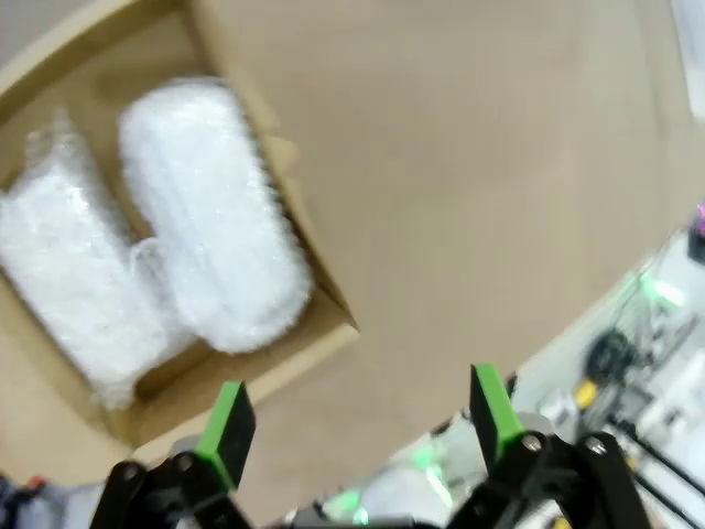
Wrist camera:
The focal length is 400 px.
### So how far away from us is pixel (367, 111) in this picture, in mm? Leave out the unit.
287

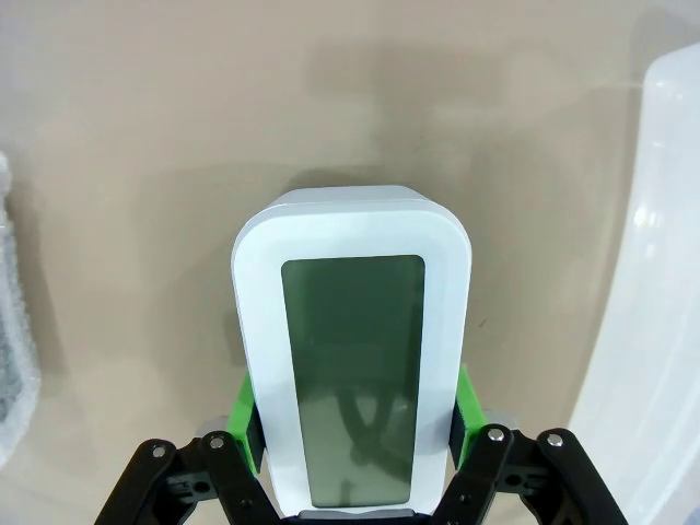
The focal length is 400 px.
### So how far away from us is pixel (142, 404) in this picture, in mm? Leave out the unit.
193

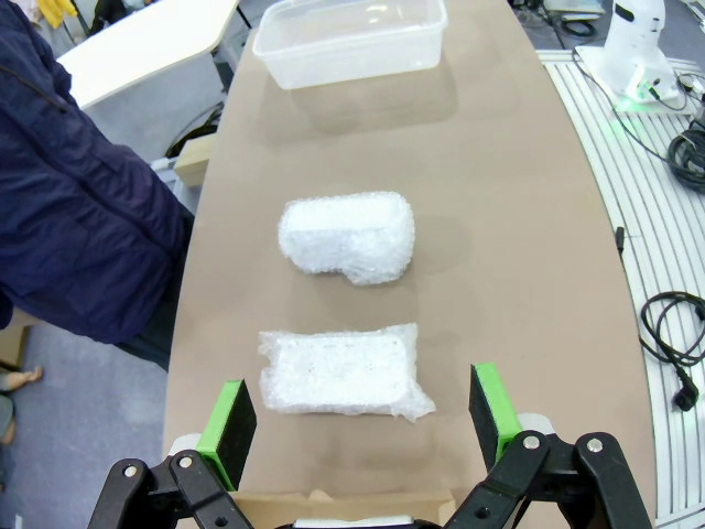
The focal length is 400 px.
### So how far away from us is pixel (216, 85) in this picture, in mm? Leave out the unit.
2277

